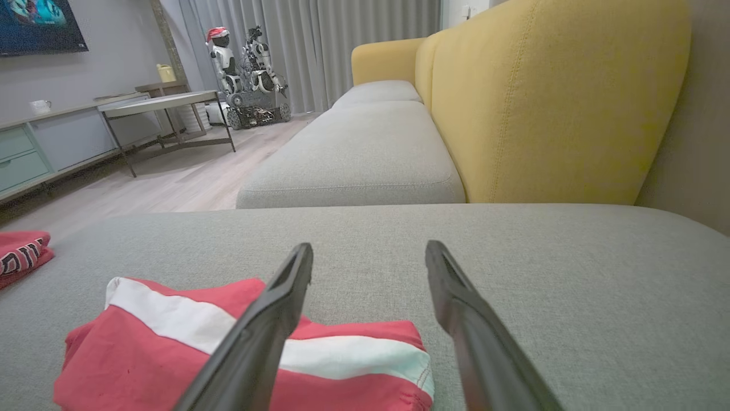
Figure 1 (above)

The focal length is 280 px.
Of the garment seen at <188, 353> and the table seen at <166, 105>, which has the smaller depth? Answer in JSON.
{"answer": "garment"}
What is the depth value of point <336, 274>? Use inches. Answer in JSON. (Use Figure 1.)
{"answer_in": 11.9}
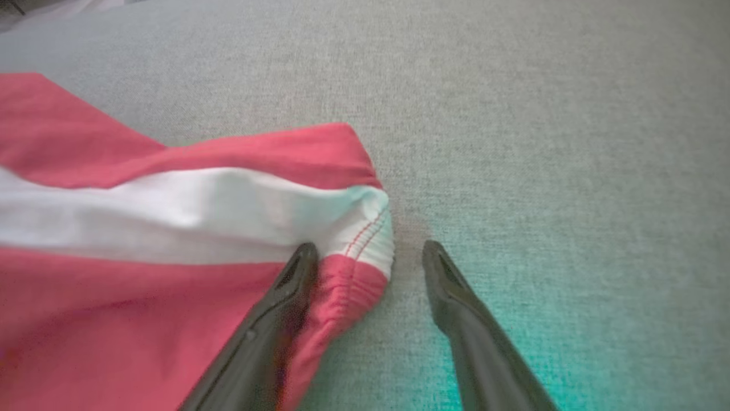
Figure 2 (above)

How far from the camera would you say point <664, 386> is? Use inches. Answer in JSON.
{"answer_in": 3.1}
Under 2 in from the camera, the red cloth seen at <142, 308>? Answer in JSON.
{"answer": false}
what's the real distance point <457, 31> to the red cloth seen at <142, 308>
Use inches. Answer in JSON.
{"answer_in": 8.0}
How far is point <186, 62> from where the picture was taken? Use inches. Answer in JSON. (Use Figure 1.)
{"answer_in": 129.8}
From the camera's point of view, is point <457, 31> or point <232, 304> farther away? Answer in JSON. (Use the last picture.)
{"answer": "point <457, 31>"}
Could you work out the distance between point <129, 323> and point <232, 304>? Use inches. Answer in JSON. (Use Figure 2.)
{"answer_in": 1.3}
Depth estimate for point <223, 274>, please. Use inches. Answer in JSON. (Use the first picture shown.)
{"answer_in": 12.7}
